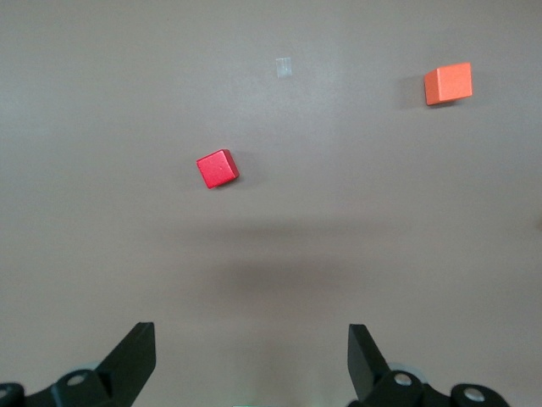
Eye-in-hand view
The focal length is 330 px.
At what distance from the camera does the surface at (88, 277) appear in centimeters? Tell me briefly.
Its depth is about 61.1 centimeters.
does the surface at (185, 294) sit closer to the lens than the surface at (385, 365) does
no
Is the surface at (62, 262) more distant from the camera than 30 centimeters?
yes
